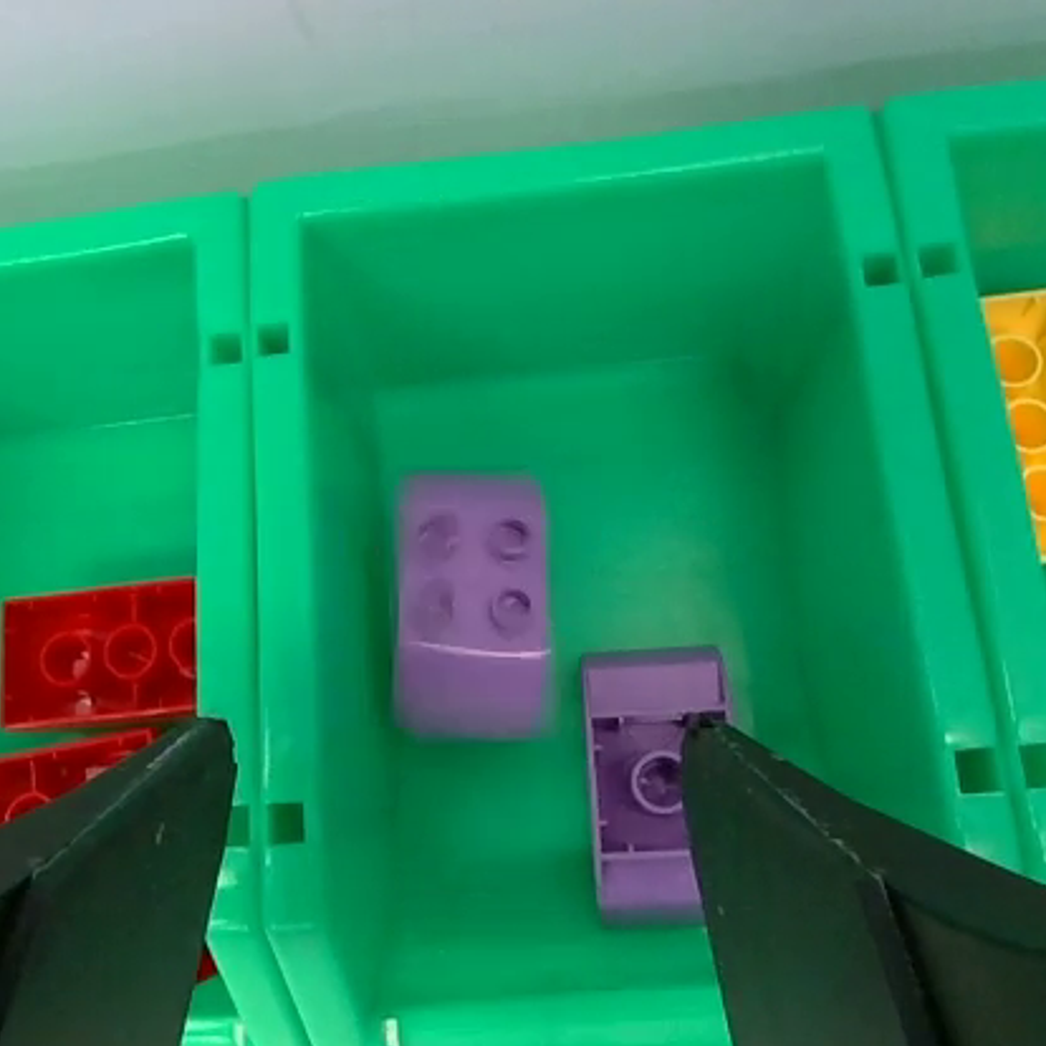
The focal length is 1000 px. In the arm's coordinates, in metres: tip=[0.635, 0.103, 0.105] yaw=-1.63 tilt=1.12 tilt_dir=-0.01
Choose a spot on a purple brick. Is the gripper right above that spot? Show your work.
Purple brick: at (473, 541)
Where the gripper would land: (497, 787)
Gap right in the picture ≈ -0.002 m
Gap up in the picture ≈ 0.050 m
Picture right, in the arm's axes = (cos(yaw), sin(yaw)) = (cos(-1.63), sin(-1.63)) = (-0.059, -0.998)
Picture up, in the arm's axes = (-sin(yaw), cos(yaw)) = (0.998, -0.059)
Move = gap right × picture right + gap up × picture up = -0.002 × (-0.059, -0.998) + 0.050 × (0.998, -0.059) = (0.050, -0.001) m
New position = tip + move = (0.635, 0.103) + (0.050, -0.001) = (0.685, 0.102) m
Distance to move = √(0.050² + (-0.001)²) = 0.050 m
Lined up (within 0.02 m)? 0.050 ≥ 0.02, so no
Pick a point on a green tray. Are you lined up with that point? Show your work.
Green tray: at (658, 327)
Where the gripper would land: (497, 787)
Gap right in the picture ≈ 0.041 m
Gap up in the picture ≈ 0.104 m
Picture right, in the arm's axes = (cos(yaw), sin(yaw)) = (cos(-1.63), sin(-1.63)) = (-0.059, -0.998)
Picture up, in the arm's axes = (-sin(yaw), cos(yaw)) = (0.998, -0.059)
Move = gap right × picture right + gap up × picture up = 0.041 × (-0.059, -0.998) + 0.104 × (0.998, -0.059) = (0.101, -0.047) m
New position = tip + move = (0.635, 0.103) + (0.101, -0.047) = (0.736, 0.056) m
Distance to move = √(0.101² + (-0.047)²) = 0.111 m
Lined up (within 0.02 m)? 0.111 ≥ 0.02, so no
